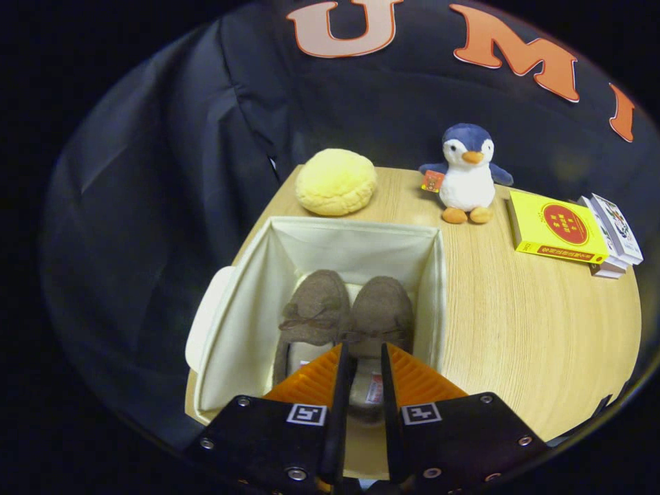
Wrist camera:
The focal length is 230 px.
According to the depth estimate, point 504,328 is 26.2 centimetres from the camera.
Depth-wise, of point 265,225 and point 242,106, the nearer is point 265,225.
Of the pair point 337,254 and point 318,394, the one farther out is point 337,254.
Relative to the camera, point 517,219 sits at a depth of 34.5 centimetres.
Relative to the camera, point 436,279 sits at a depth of 18.0 centimetres.
